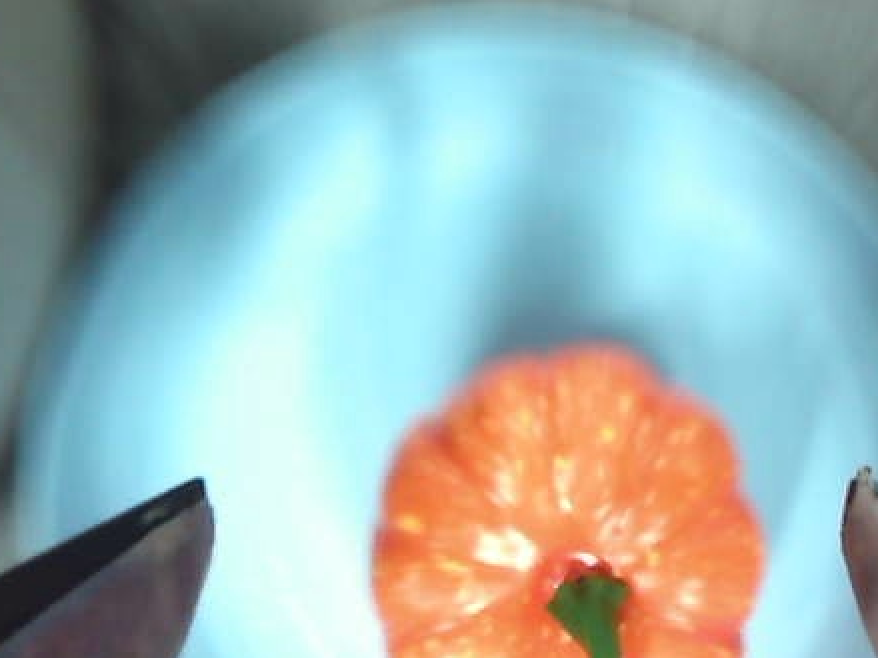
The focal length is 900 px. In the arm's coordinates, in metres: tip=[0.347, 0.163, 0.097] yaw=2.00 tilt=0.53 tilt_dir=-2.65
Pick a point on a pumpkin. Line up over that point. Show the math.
Pumpkin: pixel (567, 543)
Spot straight below the gripper: (534, 498)
Error right in the image: about 0.006 m
Error up in the image: about -0.007 m
Image right, in the arm's axes = (cos(yaw), sin(yaw)) = (cos(2.00), sin(2.00)) = (-0.416, 0.909)
Image up, in the arm's axes = (-sin(yaw), cos(yaw)) = (-0.909, -0.416)
Move = error right * image right + error up * image up = 0.006 * (-0.416, 0.909) + (-0.007) * (-0.909, -0.416) = (0.004, 0.008) m
Goal = tip + move = (0.347, 0.163) + (0.004, 0.008) = (0.351, 0.171) m
Length of the move = sqrt(0.004^2 + 0.008^2) = 0.009 m
Already lined up (within 0.02 m)? 0.009 < 0.02, so yes
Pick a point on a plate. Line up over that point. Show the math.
Plate: pixel (279, 253)
Spot straight below the gripper: (534, 498)
Error right in the image: about -0.062 m
Error up in the image: about 0.056 m
Image right, in the arm's axes = (cos(yaw), sin(yaw)) = (cos(2.00), sin(2.00)) = (-0.416, 0.909)
Image up, in the arm's axes = (-sin(yaw), cos(yaw)) = (-0.909, -0.416)
Move = error right * image right + error up * image up = -0.062 * (-0.416, 0.909) + 0.056 * (-0.909, -0.416) = (-0.025, -0.080) m
Goal = tip + move = (0.347, 0.163) + (-0.025, -0.080) = (0.322, 0.083) m
Length of the move = sqrt((-0.025)^2 + (-0.080)^2) = 0.084 m
Already lined up (within 0.02 m)? 0.084 >= 0.02, so no
